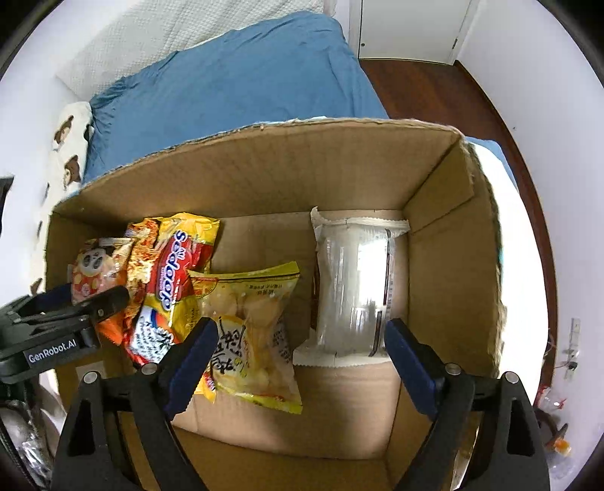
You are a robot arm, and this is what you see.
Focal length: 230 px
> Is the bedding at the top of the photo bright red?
No, it's blue.
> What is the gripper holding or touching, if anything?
The gripper's fingers are open and don't appear to be holding anything.
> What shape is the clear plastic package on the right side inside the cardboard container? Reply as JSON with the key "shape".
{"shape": "rectangular"}
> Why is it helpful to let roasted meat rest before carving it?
Resting lets the juices settle back through the meat, so less runs out when it is cut.
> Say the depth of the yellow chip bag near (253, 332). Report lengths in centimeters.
14.5 cm
